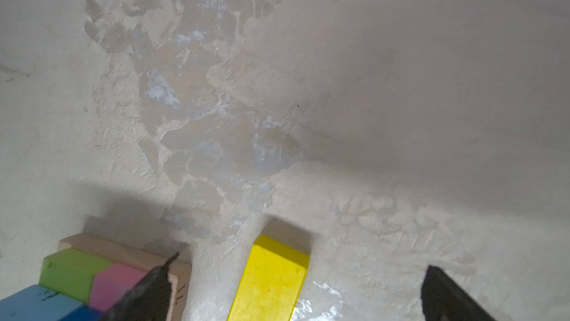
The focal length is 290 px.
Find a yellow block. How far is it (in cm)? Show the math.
Location: (264, 308)
Opposite edges: (233, 300), (289, 320)
Size in pixels = √((289 - 233)² + (320 - 300)²) = 59 px
Physical size ≈ 2.9 cm
Depth = focal length · physical size / size in pixels = 290 · 2.9 / 59 = 14.3 cm
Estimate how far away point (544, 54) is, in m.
0.142
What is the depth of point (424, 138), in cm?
14.9
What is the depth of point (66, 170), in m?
0.180
